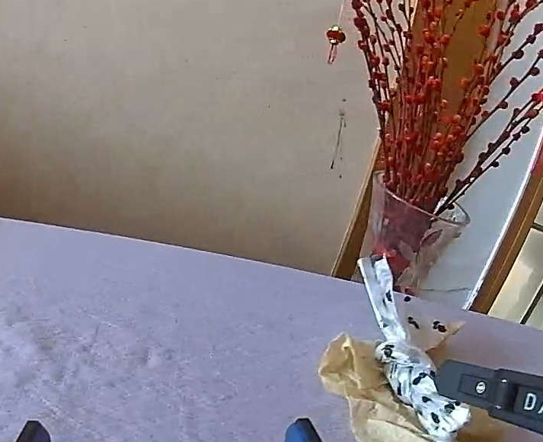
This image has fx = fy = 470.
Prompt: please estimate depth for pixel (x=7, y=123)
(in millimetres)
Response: The depth is 802 mm.

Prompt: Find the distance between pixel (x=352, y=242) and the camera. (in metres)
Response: Close to 0.955 m.

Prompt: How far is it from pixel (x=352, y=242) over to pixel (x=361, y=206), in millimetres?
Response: About 80 mm, straight-line.

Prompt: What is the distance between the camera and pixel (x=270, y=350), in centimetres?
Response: About 28.9 cm.

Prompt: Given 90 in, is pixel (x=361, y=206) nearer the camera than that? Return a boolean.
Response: true

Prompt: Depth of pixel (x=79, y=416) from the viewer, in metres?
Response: Around 0.200 m.

